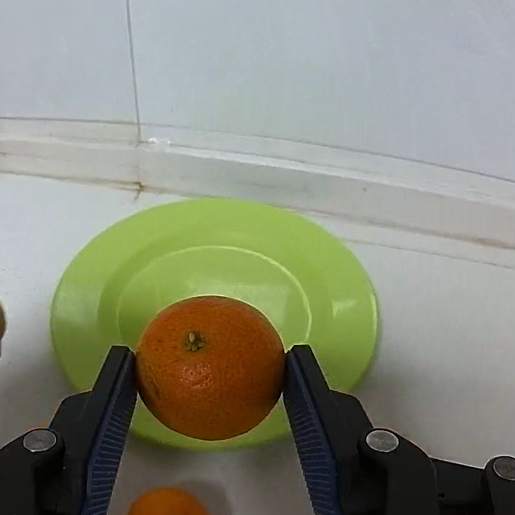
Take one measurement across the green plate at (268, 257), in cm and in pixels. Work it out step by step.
Physical size ≈ 22.0 cm
Edges: (54, 294), (373, 293)
Apparent size = sqrt((373 - 54)^2 + (294 - 293)^2) = 319 px
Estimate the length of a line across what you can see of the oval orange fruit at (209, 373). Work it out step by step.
Physical size ≈ 3.8 cm
Edges: (209, 296), (209, 440)
Apparent size = 440 - 296 = 144 px
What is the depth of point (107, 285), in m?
0.310
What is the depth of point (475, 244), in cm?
35.5
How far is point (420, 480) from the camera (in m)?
0.062
